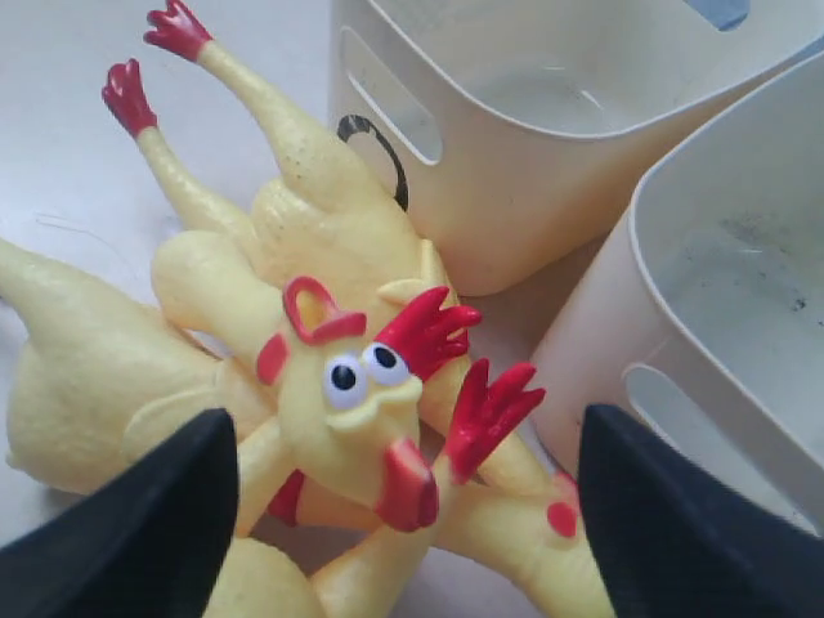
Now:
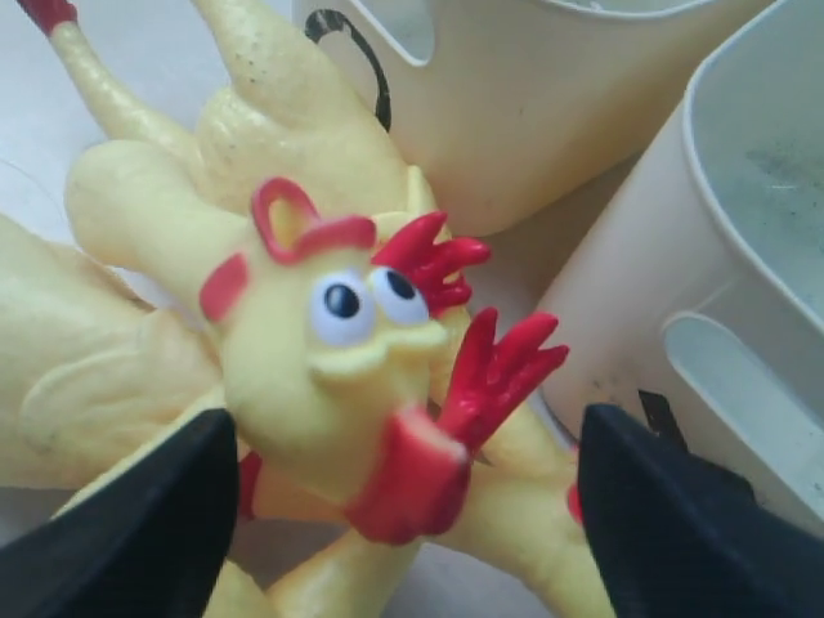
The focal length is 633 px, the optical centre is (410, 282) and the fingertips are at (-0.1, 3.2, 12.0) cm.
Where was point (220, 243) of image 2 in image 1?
[270, 316]
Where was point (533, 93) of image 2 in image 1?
[520, 188]
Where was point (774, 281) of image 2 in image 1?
[694, 341]
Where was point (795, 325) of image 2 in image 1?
[711, 374]
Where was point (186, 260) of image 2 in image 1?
[245, 330]
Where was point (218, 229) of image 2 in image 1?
[268, 304]
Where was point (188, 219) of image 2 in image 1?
[245, 296]
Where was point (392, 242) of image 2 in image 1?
[405, 310]
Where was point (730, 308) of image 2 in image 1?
[667, 361]
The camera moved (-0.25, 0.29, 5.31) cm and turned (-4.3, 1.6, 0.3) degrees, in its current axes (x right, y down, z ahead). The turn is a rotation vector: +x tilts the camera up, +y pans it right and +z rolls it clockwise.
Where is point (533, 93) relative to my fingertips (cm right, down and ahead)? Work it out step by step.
Match in image 1: (520, 188)
Lens distortion: small
Without the rotation = (520, 188) rotated by (4.3, -1.6, -0.3) degrees = (503, 139)
Disparity in y = 139 − 93 = 46 px
Pixels from centre = 139 − 282 = -143 px
Depth = (focal length × move down − pixels from centre × move ahead) / disparity = (633 × 0.29 − (-143) × 5.31) / 46 = (183.57 − (-759.33)) / 46 = 942.9 / 46 = 20.5 cm
Right of the camera = (x − centre x) × depth / focal length = (533 − 410) × 20.5 / 633 = 4.0 cm
Down from the camera = (y − centre y) × depth / focal length = (93 − 282) × 20.5 / 633 = -6.1 cm
Offset = (right, down, depth) − fingertips = (4.0, -6.1, 20.5) − (-0.1, 3.2, 12.0) = (4.1, -9.3, 8.5) cm
Between the fingers? no
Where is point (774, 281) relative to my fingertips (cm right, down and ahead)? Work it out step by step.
Match in image 1: (694, 341)
Lens distortion: small
Without the rotation = (694, 341) rotated by (4.3, -1.6, -0.3) degrees = (672, 291)
Disparity in x = 672 − 774 = -102 px
Pixels from centre = 672 − 410 = 262 px
Depth = (focal length × move right − pixels from centre × move ahead) / disparity = (633 × (-0.25) − 262 × 5.31) / (-102) = (-158.25 − 1391.22) / (-102) = -1549.47 / (-102) = 15.2 cm
Right of the camera = (x − centre x) × depth / focal length = (774 − 410) × 15.2 / 633 = 8.7 cm
Down from the camera = (y − centre y) × depth / focal length = (281 − 282) × 15.2 / 633 = 0.0 cm
Offset = (right, down, depth) − fingertips = (8.7, 0.0, 15.2) − (-0.1, 3.2, 12.0) = (8.8, -3.2, 3.2) cm
Between the fingers? no
